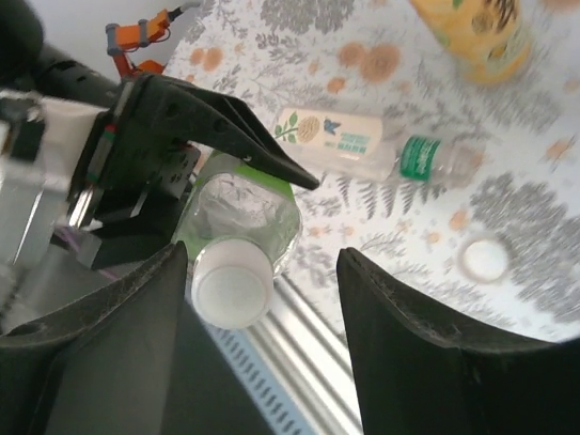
Operator: Mirror the photo across its vertical centre line. From the pale-labelled bottle at (333, 137), which way is the white bottle cap at (233, 289) now, right or left?
Robot: Right
Operator: If a person looks straight into the lens, is the green cap at (419, 158) on their right side relative to the white bottle cap at (233, 289)?
Robot: No
Operator: The green cap at (419, 158) lands on which side, right or left, if the image is flipped side-to-side?
Robot: Left
